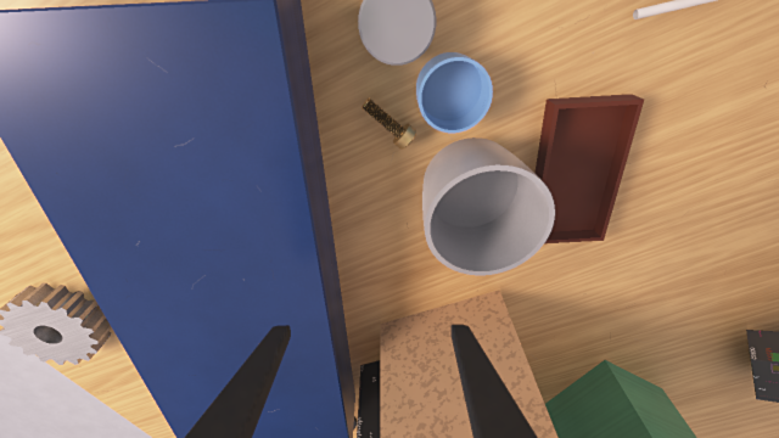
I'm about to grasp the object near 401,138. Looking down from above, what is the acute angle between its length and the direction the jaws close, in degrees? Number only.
42
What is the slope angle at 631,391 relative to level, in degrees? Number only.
89
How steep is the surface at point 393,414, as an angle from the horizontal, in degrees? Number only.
90
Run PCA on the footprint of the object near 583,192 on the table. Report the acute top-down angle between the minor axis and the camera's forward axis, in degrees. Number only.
87
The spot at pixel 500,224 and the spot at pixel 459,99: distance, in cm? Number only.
7
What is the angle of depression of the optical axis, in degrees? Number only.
59
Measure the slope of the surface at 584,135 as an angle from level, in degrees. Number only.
0
